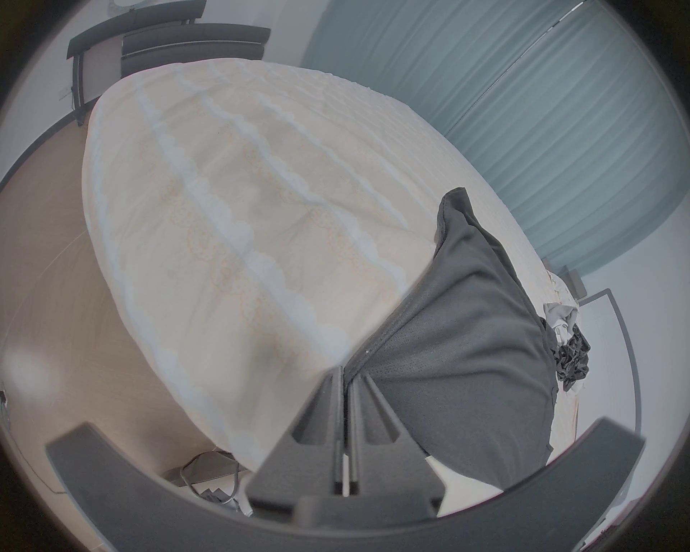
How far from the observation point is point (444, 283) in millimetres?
155

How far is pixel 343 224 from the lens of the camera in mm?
145

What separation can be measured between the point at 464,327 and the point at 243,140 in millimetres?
263

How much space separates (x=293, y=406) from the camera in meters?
0.082

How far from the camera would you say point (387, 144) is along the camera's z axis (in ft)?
0.945

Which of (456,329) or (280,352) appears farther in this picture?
(456,329)

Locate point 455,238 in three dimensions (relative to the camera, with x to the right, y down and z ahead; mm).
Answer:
(133, -45, 201)

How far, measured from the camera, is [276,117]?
0.176m

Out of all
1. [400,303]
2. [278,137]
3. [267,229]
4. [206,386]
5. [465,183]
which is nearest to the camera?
[206,386]

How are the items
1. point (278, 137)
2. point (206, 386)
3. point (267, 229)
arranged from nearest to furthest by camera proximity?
point (206, 386) < point (267, 229) < point (278, 137)

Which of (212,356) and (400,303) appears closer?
(212,356)

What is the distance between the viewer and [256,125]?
153 mm

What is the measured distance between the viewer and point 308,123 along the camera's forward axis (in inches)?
7.88

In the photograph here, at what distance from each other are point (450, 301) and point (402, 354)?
7.4cm

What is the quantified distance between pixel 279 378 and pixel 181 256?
0.281ft

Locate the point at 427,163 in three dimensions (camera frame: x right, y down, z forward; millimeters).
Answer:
(183, -247, 352)

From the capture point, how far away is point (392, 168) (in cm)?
24.3

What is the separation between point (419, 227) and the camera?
20.2 centimetres

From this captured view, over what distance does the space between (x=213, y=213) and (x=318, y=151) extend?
137 millimetres

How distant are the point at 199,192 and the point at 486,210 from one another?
65.9 cm

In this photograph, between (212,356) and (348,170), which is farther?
(348,170)

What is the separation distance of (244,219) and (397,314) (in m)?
0.119

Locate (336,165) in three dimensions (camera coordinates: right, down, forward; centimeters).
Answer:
(-0.8, -11.9, 18.3)
